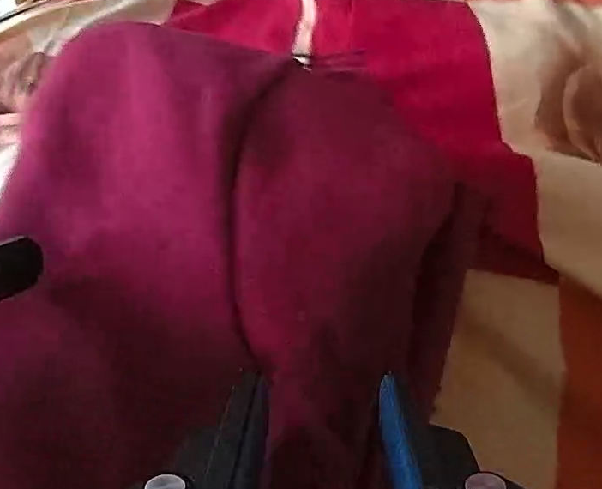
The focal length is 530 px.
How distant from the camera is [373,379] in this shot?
5.47 inches

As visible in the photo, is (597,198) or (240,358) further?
(597,198)

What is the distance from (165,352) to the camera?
5.98 inches

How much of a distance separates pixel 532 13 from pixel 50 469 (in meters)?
0.388

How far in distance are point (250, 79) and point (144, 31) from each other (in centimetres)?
7.2

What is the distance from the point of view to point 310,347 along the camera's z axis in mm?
135

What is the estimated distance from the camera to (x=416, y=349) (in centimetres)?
16.1

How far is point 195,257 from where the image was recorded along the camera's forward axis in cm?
16.0

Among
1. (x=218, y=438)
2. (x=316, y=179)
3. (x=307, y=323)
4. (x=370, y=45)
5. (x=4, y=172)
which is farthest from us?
(x=370, y=45)

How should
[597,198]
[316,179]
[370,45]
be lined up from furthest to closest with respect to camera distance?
[370,45], [597,198], [316,179]

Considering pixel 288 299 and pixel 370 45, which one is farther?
pixel 370 45

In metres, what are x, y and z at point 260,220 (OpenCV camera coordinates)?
(-0.012, -0.007, 0.157)

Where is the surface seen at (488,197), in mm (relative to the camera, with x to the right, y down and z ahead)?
(79, -20, 214)

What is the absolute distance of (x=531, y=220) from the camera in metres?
0.208

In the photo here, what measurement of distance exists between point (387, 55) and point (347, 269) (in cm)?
24.1

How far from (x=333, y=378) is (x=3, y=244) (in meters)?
0.118

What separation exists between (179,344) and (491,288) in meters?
0.123

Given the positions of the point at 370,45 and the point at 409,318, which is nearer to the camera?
the point at 409,318

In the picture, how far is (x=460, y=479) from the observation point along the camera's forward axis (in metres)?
0.080

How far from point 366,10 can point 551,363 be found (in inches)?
11.25

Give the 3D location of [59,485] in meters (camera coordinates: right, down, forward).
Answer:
(-0.073, 0.072, 0.136)

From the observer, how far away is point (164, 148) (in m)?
0.181

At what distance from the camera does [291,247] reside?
0.150 meters
